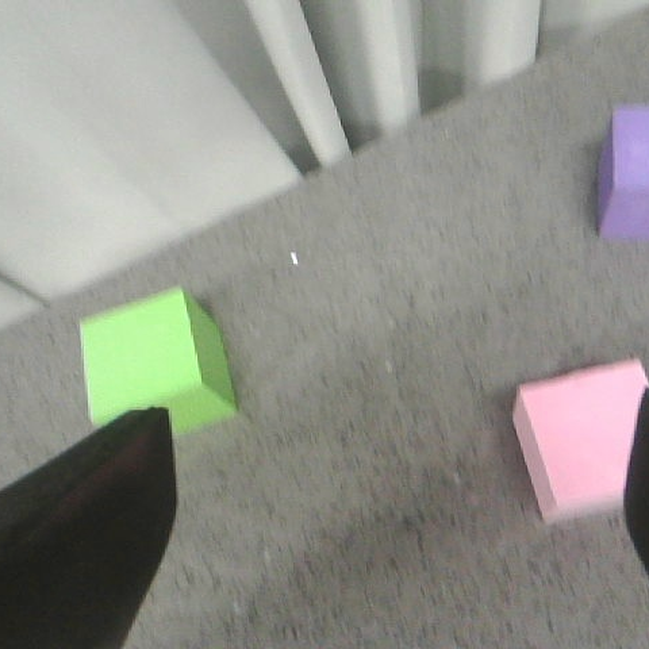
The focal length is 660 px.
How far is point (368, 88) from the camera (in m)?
0.476
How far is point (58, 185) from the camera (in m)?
0.395
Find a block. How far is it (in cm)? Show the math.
Position in the image: (154, 352)
Endpoints: (85, 379), (223, 350)
Size in the image = sqrt((223 - 85)**2 + (379 - 350)**2) = 141 px
Actual size ~ 7.8 cm
Depth = focal length * actual size / size in the image = 660 * 7.8 / 141 = 36.5 cm
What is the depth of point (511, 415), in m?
0.383
